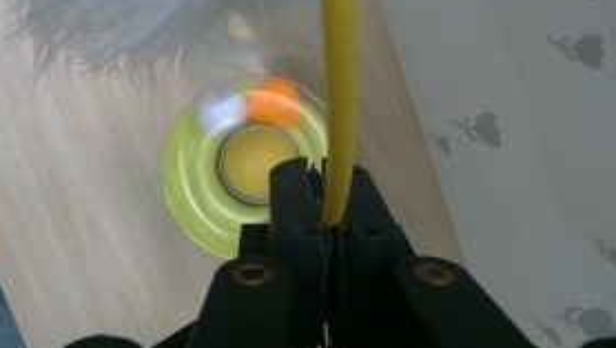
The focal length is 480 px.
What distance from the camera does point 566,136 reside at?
194mm

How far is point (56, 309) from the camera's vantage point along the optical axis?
0.926 ft

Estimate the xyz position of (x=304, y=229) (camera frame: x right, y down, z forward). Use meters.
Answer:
(-0.001, 0.010, 0.084)

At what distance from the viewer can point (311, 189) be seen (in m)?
0.104

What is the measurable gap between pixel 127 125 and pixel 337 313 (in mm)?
239

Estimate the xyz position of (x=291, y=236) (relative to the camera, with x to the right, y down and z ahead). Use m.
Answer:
(-0.003, 0.010, 0.082)

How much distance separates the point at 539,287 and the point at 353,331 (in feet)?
0.666

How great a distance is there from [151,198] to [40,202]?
66mm

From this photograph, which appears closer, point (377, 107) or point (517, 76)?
point (517, 76)

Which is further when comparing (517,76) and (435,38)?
(435,38)

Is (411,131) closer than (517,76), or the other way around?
(517,76)

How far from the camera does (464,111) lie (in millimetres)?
256

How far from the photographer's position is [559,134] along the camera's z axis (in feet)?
0.646

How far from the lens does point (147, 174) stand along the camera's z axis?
11.40 inches

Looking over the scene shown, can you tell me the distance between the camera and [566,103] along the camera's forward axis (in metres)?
0.188

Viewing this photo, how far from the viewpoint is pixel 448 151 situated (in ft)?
0.939

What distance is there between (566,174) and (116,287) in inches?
9.76

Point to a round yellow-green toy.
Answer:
[247, 169]
